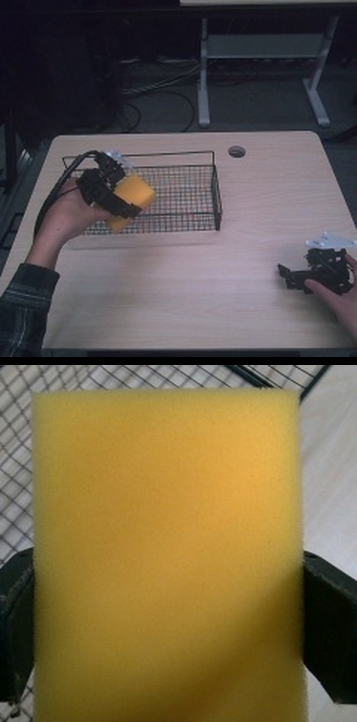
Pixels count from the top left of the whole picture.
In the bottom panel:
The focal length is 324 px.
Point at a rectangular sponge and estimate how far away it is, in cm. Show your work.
Location: (166, 558)
Edges: (34, 557), (301, 554)
Apparent size = sqrt((301 - 34)^2 + (557 - 554)^2) = 267 px
Real size: about 6.4 cm
Distance = focal length * real size / apparent size = 324 * 6.4 / 267 = 7.8 cm
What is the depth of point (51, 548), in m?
0.073
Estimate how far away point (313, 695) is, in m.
0.219
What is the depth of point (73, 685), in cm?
7.5
